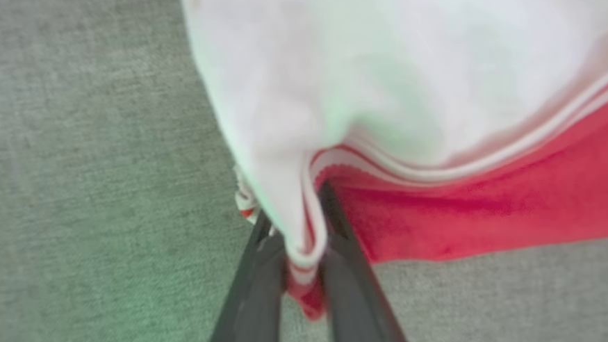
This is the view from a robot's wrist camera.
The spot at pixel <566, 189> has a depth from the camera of 10.3 cm.
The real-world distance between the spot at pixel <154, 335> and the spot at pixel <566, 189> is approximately 12.8 cm.
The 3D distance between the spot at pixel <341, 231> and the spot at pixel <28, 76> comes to 8.6 cm.
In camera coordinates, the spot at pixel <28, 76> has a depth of 8.2 cm.
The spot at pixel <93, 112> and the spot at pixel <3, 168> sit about 2.8 cm from each other.
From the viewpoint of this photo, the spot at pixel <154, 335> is 10.1 cm away.
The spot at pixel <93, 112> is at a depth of 8.5 cm.
